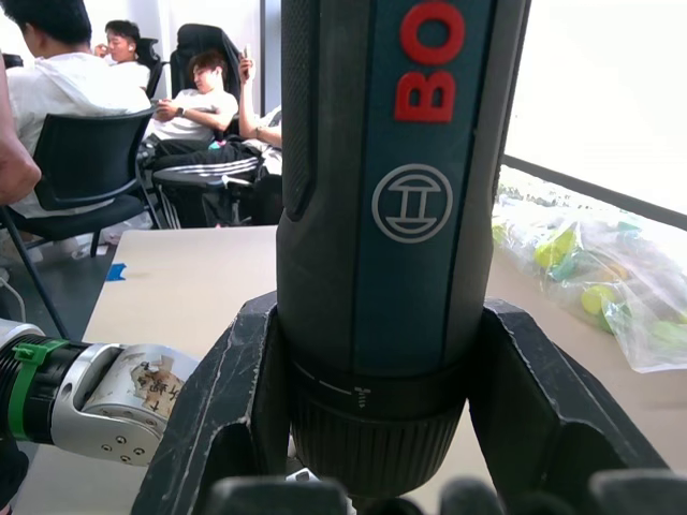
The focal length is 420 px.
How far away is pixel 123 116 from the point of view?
133.3cm

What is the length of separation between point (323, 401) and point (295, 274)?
2.4 cm

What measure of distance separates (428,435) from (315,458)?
25 millimetres

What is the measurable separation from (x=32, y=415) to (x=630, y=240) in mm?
664

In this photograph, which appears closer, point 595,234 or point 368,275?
point 368,275

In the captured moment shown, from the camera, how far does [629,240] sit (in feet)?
1.869

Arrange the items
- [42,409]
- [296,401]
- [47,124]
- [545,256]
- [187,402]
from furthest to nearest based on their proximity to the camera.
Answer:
[47,124], [545,256], [42,409], [296,401], [187,402]

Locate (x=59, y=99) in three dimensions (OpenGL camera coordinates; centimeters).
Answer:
(-82.8, 45.4, -120.6)

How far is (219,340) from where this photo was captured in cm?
7.1

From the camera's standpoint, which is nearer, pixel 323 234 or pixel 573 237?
pixel 323 234

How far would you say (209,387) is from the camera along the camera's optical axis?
0.061 meters

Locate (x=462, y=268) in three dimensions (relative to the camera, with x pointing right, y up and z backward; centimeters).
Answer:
(1.8, -0.2, -6.5)

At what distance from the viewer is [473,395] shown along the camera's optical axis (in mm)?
82

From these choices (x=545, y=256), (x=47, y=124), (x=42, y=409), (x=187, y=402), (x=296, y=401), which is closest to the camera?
(x=187, y=402)

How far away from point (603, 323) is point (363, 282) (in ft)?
1.634

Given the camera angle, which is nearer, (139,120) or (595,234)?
(595,234)

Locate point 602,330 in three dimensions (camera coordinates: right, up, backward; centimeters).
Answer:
(28.9, -8.4, -47.0)

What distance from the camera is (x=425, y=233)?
0.061 meters

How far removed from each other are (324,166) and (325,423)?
0.152 feet

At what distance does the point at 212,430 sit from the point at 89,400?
217mm

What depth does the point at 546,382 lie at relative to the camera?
0.060 metres

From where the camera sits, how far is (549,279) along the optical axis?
53.6 centimetres

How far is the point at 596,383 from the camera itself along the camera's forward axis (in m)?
0.061
